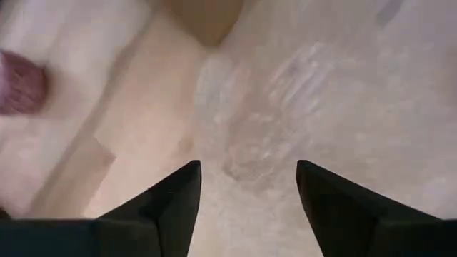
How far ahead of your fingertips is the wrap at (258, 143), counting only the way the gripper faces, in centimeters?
6.6
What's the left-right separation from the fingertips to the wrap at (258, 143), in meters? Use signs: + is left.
-0.011
